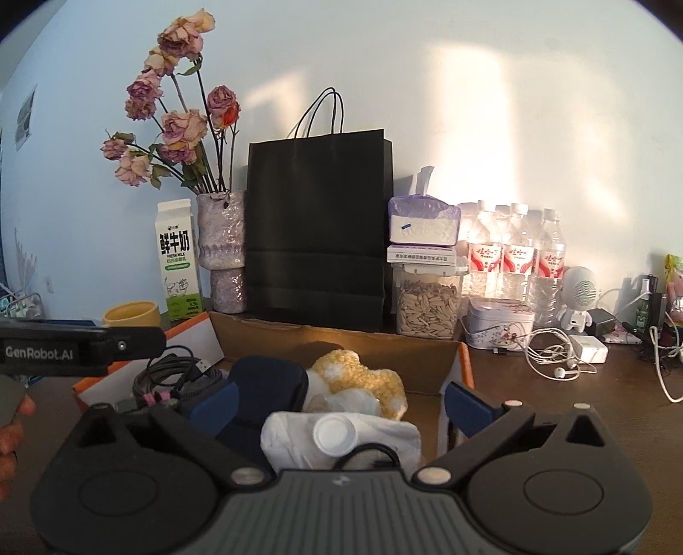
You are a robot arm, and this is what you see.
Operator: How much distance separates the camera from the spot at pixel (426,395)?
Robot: 34.5 centimetres
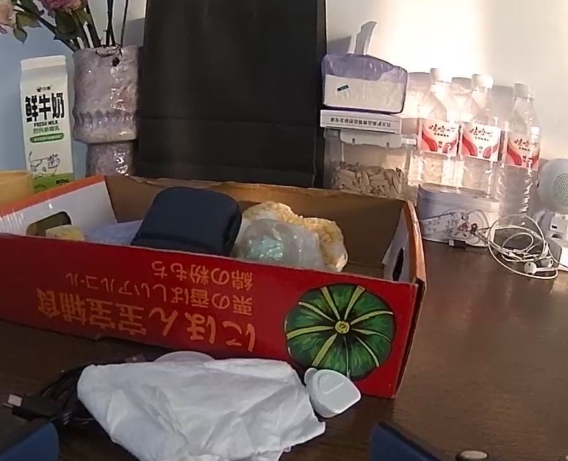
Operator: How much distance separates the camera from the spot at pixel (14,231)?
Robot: 36.5 centimetres
